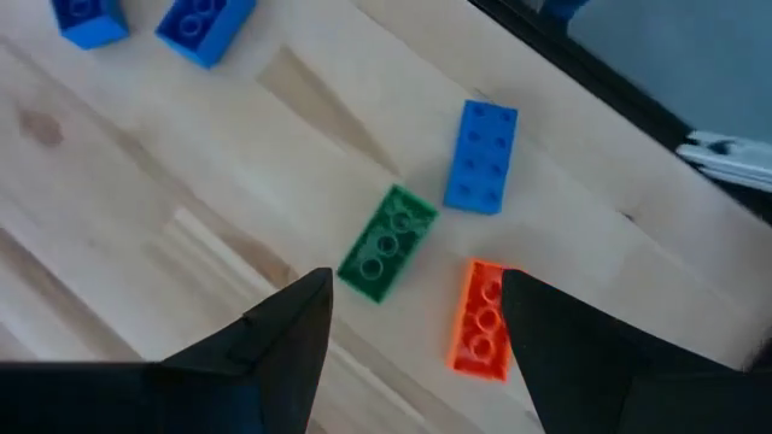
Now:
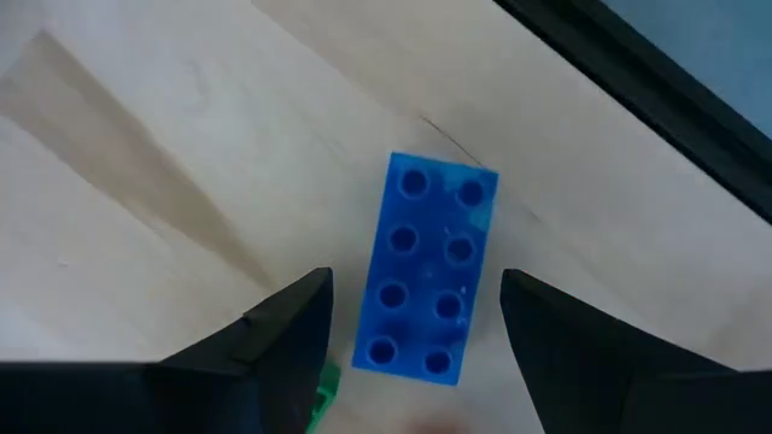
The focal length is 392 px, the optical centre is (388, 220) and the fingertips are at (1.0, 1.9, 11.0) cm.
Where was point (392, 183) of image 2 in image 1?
[467, 113]
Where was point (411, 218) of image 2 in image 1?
[477, 127]
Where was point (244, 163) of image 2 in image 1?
[385, 111]
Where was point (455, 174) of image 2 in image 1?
[497, 110]
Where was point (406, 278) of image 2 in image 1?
[475, 156]
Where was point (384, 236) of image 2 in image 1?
[463, 135]
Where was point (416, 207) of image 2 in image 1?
[479, 123]
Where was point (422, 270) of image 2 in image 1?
[483, 152]
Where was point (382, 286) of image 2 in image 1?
[464, 159]
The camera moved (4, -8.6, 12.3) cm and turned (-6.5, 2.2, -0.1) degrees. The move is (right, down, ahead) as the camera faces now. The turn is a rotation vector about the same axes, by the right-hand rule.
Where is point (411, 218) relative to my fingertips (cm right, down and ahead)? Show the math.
Match in image 1: (477, 127)
Lens distortion: small
Corrected for the turn = (477, 127) rotated by (6.5, -2.2, 0.1) degrees = (464, 80)
Shift in y = 80 - 218 = -138 px
Pixels from centre = 80 - 220 = -140 px
Depth = (focal length · move down - pixels from centre · move ahead) / shift = (392 · (-8.6) - (-140) · 12.3) / (-138) = (-3371.2 - (-1722)) / (-138) = -1649.2 / (-138) = 12.0 cm
Right of the camera = (x - centre x) · depth / focal length = (411 - 388) · 12.0 / 392 = 0.7 cm
Down from the camera = (y - centre y) · depth / focal length = (218 - 220) · 12.0 / 392 = -0.1 cm
Offset = (right, down, depth) - fingertips = (0.7, -0.1, 12.0) - (1.0, 1.9, 11.0) = (-0.3, -2.0, 1.0) cm
Between the fingers? no
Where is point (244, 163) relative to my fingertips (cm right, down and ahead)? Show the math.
Match in image 1: (385, 111)
Lens distortion: small
Corrected for the turn = (385, 111) rotated by (6.5, -2.2, 0.1) degrees = (370, 61)
Shift in x = 370 - 244 = 126 px
Pixels from centre = 370 - 388 = -18 px
Depth = (focal length · move right - pixels from centre · move ahead) / shift = (392 · 4 - (-18) · 12.3) / 126 = (1568 - (-221.4)) / 126 = 1789.4 / 126 = 14.2 cm
Right of the camera = (x - centre x) · depth / focal length = (244 - 388) · 14.2 / 392 = -5.2 cm
Down from the camera = (y - centre y) · depth / focal length = (163 - 220) · 14.2 / 392 = -2.1 cm
Offset = (right, down, depth) - fingertips = (-5.2, -2.1, 14.2) - (1.0, 1.9, 11.0) = (-6.2, -4.0, 3.2) cm
Between the fingers? no
